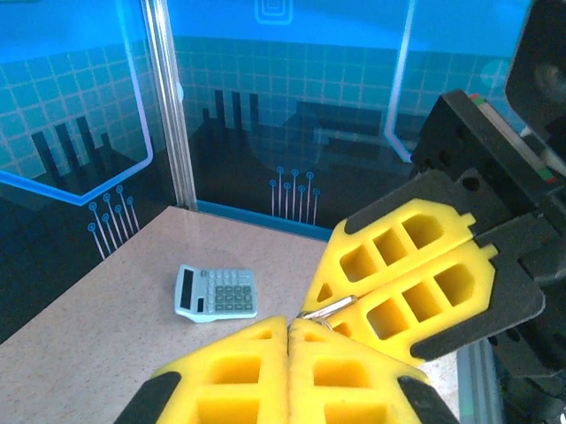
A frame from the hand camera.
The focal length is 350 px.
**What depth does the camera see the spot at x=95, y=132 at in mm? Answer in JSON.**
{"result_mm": 655}

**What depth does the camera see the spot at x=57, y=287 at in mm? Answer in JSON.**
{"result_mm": 642}

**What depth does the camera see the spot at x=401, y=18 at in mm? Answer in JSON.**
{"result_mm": 570}

